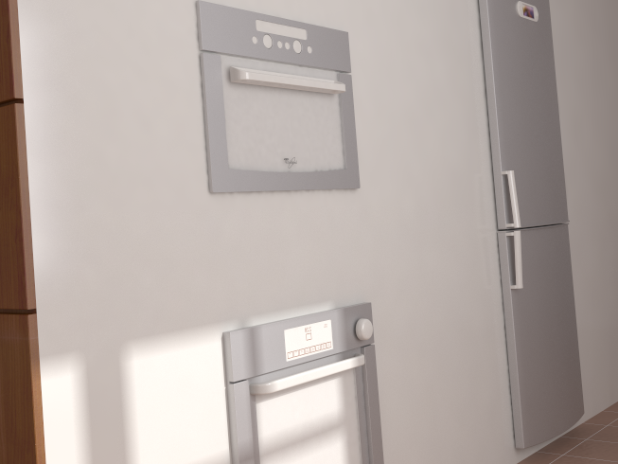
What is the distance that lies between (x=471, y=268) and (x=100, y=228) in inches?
63.7

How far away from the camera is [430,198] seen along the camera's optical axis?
2767 millimetres

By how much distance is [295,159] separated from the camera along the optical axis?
2.20 metres

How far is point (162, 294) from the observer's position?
182 cm

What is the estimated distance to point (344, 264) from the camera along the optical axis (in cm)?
237

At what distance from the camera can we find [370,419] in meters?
2.39

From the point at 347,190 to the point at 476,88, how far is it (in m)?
0.93

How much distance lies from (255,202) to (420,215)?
31.6 inches

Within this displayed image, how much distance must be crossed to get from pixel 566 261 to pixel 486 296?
628mm

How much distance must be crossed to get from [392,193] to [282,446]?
0.87 metres

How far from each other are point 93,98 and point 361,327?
1.02 meters

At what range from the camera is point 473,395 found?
2.92 meters

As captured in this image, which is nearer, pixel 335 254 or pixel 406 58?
pixel 335 254

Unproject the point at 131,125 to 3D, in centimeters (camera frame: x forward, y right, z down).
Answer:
(177, -38, -23)

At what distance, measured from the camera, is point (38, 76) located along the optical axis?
158 centimetres

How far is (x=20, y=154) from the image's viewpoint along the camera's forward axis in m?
1.55

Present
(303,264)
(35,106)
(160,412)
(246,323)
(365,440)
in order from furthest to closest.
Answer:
(365,440), (303,264), (246,323), (160,412), (35,106)

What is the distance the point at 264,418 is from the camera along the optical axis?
205 cm

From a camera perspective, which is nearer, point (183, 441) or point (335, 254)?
point (183, 441)

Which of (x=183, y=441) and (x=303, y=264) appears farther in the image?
(x=303, y=264)

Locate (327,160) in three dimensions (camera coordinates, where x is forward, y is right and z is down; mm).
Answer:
(2315, 52, -197)

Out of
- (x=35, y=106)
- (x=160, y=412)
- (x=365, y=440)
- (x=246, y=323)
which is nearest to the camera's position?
(x=35, y=106)

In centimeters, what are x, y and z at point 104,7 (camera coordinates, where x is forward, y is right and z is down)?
(172, -43, -47)
